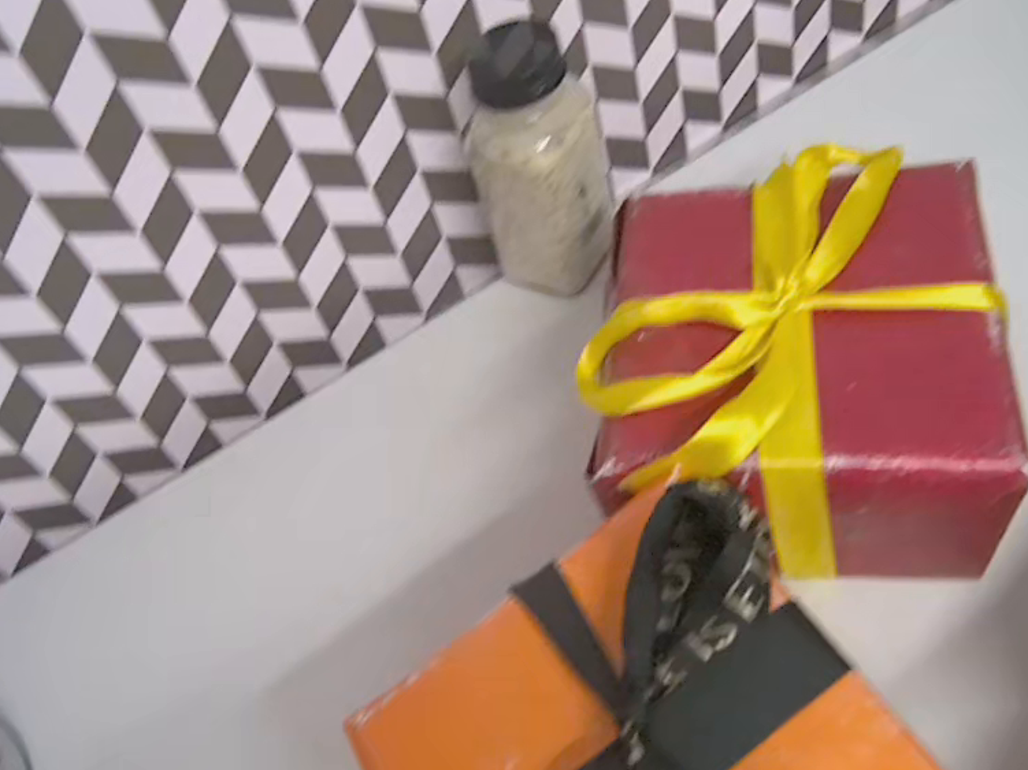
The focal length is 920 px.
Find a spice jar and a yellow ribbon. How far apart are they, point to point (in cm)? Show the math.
Spice jar: at (537, 138), depth ≈ 41.1 cm
Yellow ribbon: at (774, 417), depth ≈ 30.0 cm
Difference in the image plane ≈ 13.2 cm
Depth difference = 41.1 - 30.0 = 11.1 cm
Straight-line distance = sqrt(difference in the image plane^2 + depth difference^2) = sqrt(13.2^2 + 11.1^2) = 17.2 cm
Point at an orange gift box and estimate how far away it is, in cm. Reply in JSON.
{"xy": [490, 736], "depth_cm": 26.1}
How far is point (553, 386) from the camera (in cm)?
44.7
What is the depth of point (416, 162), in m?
0.458
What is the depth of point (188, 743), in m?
0.389
